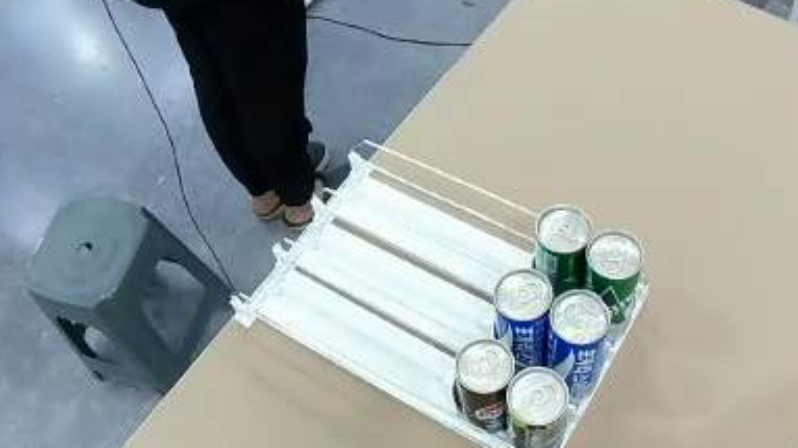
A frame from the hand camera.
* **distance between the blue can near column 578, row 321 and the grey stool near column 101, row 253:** 1172 mm.
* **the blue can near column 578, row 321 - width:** 49 mm.
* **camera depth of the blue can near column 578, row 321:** 617 mm.
